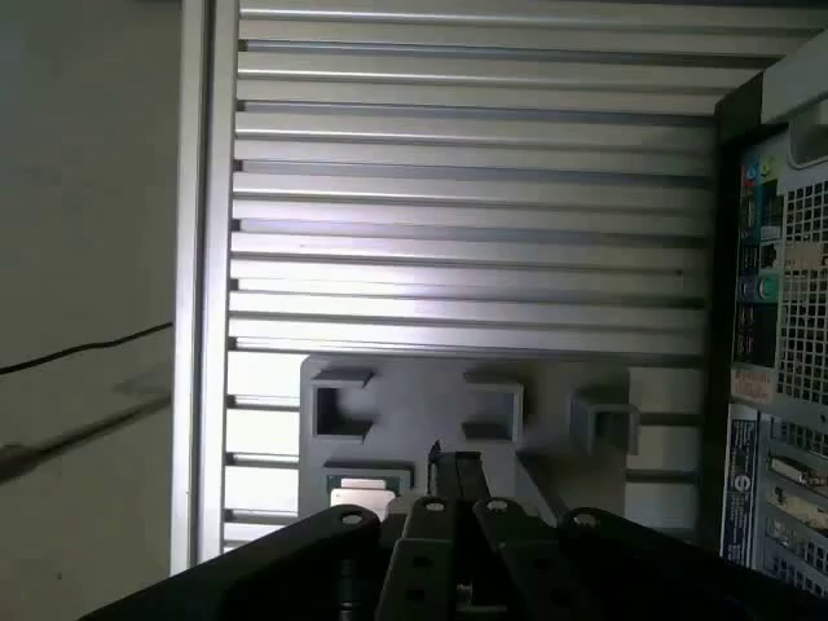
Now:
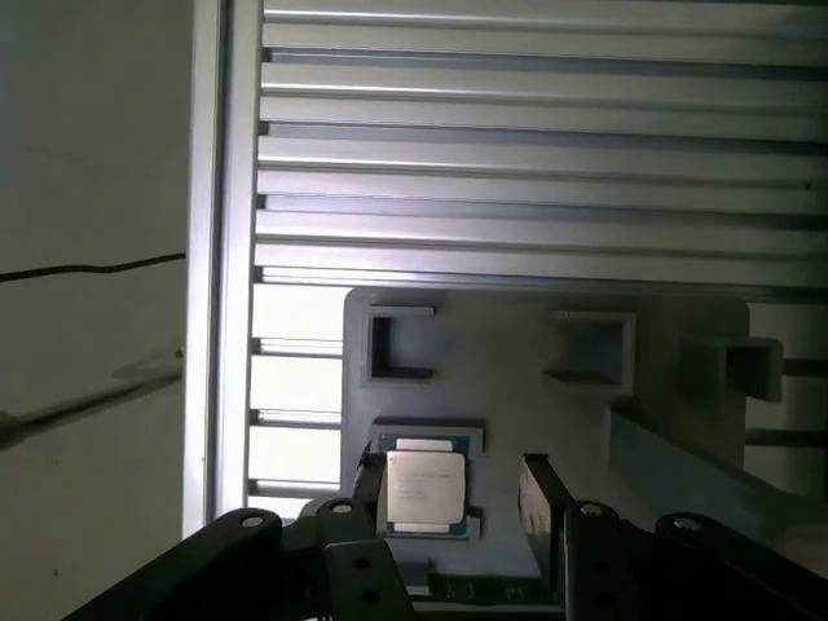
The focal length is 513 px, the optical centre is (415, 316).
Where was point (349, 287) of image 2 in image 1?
[306, 354]
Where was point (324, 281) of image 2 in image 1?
[286, 347]
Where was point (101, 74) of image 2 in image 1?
[102, 104]
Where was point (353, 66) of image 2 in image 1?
[308, 175]
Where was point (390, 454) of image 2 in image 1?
[335, 491]
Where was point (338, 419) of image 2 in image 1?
[297, 461]
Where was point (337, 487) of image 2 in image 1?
[295, 514]
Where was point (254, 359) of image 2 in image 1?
[229, 411]
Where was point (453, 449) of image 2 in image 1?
[386, 487]
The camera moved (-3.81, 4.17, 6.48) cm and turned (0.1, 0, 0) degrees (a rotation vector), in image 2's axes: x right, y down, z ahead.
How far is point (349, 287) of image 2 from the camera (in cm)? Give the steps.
Same point in image 1: (306, 354)
Lens distortion: small
With the camera's turn undone = (306, 354) rotated by (-0.1, 0, 0) degrees = (306, 355)
Shift in y = 355 - 287 = 68 px
Pixels from centre = 355 - 316 = 39 px
Depth = (focal length · move down - pixels from centre · move ahead) / shift = (513 · 4.17 - 39 · 6.48) / 68 = (2139.21 - 252.72) / 68 = 1886.49 / 68 = 27.7 cm
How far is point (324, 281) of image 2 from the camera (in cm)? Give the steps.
Same point in image 1: (286, 347)
Lens distortion: small
With the camera's turn undone = (286, 347) rotated by (-0.1, 0, 0) degrees = (286, 348)
Shift in y = 348 - 281 = 67 px
Pixels from centre = 348 - 316 = 32 px
Depth = (focal length · move down - pixels from centre · move ahead) / shift = (513 · 4.17 - 32 · 6.48) / 67 = (2139.21 - 207.36) / 67 = 1931.85 / 67 = 28.8 cm
